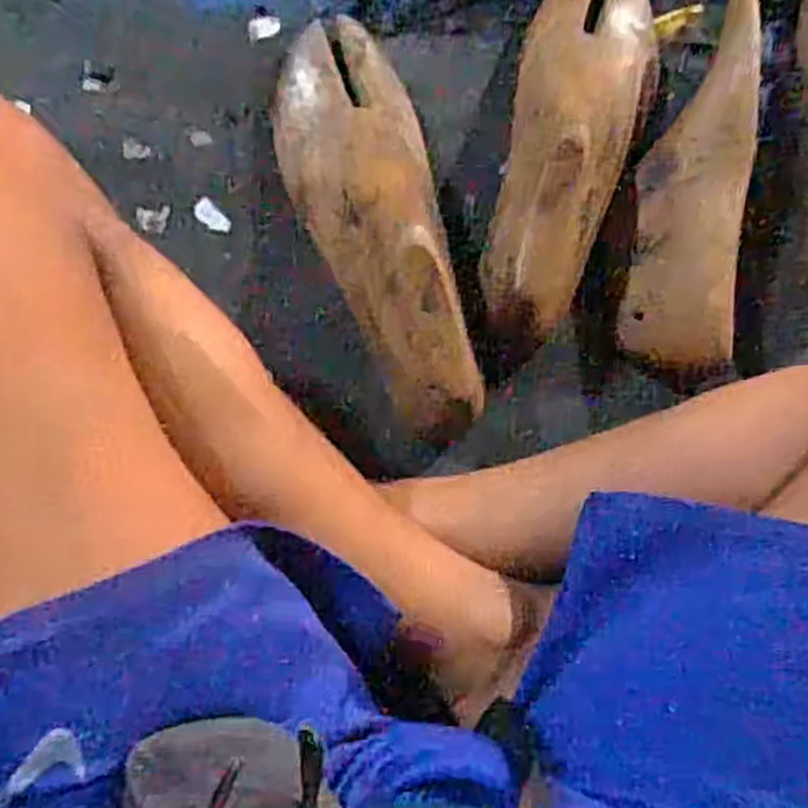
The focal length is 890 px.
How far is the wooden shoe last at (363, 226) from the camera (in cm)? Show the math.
Opposite edges: (311, 22), (448, 436)
True span ≈ 24.5 cm
Span in the image = √((448 − 311)² + (436 − 22)²) = 436 px
Depth = focal length × true span ÷ span in the image = 890 × 24.5 ÷ 436 = 50.0 cm
